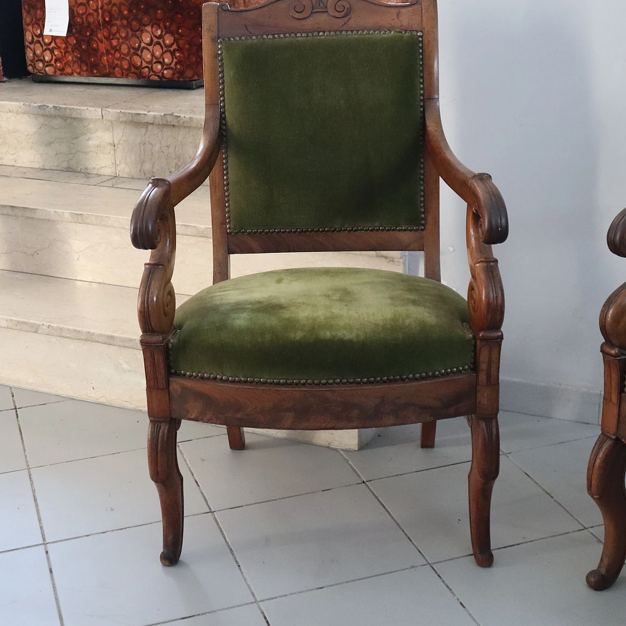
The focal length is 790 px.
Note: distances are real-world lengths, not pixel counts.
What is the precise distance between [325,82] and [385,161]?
19 centimetres

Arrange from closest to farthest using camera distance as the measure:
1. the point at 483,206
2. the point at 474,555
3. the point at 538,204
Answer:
the point at 483,206 < the point at 474,555 < the point at 538,204

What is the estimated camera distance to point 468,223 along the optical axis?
1330 mm

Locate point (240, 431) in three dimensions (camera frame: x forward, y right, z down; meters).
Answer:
(1.83, -0.17, 0.27)

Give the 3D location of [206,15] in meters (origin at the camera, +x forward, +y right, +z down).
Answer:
(1.53, -0.21, -0.58)

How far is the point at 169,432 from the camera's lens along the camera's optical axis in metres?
1.35

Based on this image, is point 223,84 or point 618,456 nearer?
point 618,456

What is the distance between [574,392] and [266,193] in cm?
93

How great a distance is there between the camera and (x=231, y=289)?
4.69 feet

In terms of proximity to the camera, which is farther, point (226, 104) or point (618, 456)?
point (226, 104)

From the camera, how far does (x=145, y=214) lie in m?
1.23

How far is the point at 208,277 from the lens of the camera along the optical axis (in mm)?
2105

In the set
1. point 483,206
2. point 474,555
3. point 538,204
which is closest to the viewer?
point 483,206

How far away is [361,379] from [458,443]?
0.69 m

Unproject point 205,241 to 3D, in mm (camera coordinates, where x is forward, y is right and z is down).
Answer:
(2064, -282, -187)

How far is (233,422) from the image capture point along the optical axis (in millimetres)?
1313

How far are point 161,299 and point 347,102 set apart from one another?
56cm

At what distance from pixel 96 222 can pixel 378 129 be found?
96cm

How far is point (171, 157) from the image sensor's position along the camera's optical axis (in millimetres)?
2402

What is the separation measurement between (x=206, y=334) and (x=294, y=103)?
0.53m

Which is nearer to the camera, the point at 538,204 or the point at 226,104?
the point at 226,104

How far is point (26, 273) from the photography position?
239cm

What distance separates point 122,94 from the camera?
2.64 meters
